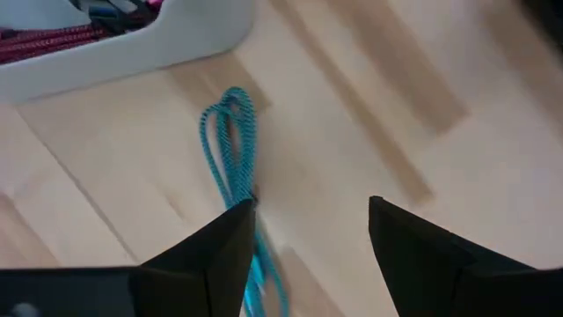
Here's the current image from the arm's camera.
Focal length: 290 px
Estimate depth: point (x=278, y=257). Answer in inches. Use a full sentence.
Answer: Along the camera's viewing axis, point (x=278, y=257) is 6.6in out.
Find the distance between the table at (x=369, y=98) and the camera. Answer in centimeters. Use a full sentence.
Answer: The table at (x=369, y=98) sits 15.5cm from the camera.
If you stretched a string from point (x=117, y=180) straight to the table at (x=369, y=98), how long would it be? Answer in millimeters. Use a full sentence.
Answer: The 3D distance between point (x=117, y=180) and the table at (x=369, y=98) comes to 157mm.
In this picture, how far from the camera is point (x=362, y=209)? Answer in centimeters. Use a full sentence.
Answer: In camera coordinates, point (x=362, y=209) has a depth of 16.1cm.
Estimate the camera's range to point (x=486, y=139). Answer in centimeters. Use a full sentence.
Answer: The distance from the camera to point (x=486, y=139) is 15.0cm.
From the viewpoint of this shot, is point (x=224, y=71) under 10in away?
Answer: Yes.
